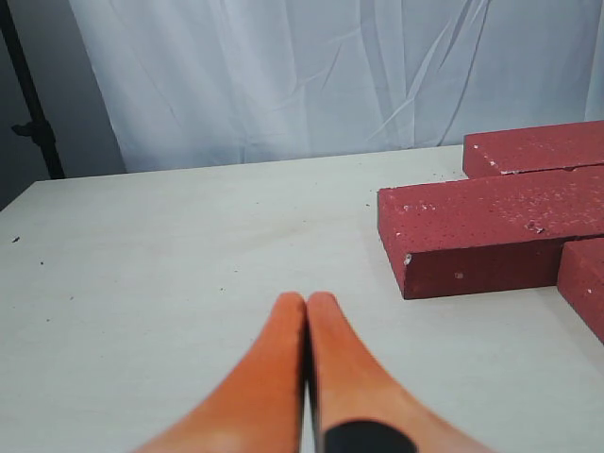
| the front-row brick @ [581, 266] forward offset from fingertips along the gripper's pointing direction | 0.22 metres |
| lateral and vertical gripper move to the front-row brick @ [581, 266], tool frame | right 0.22 metres, then down 0.10 metres |
